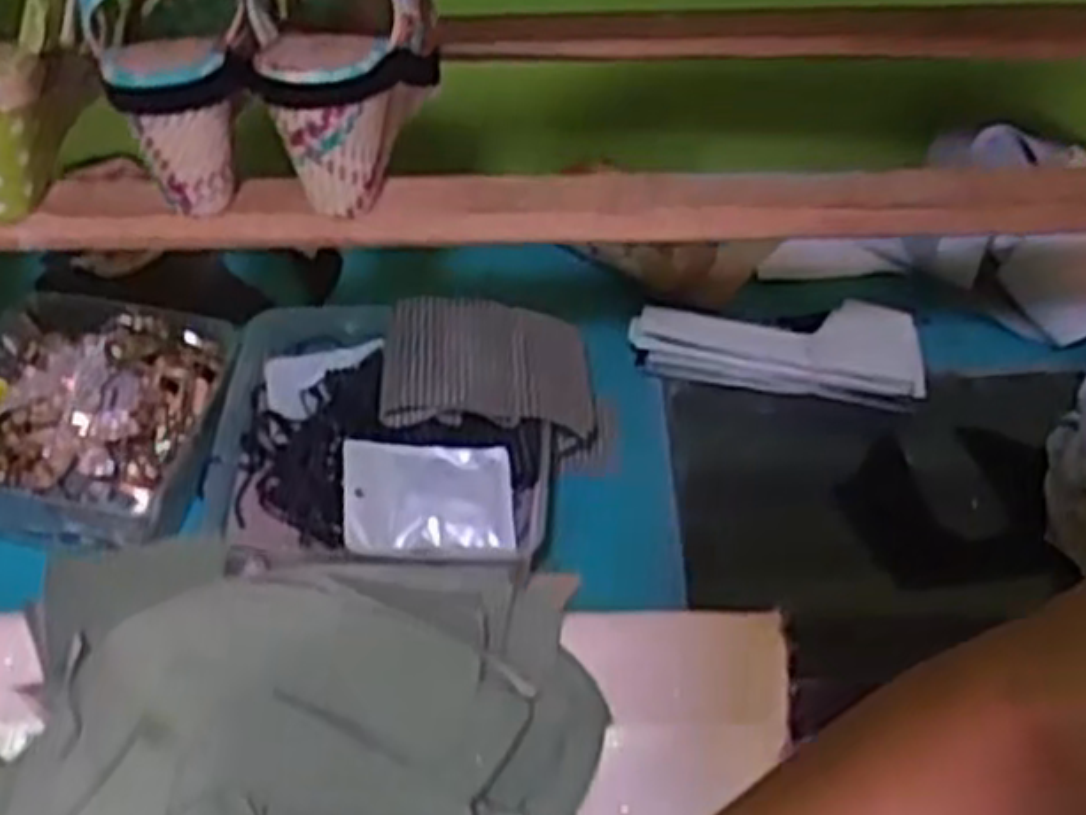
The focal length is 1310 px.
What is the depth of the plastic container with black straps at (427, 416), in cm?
79.3
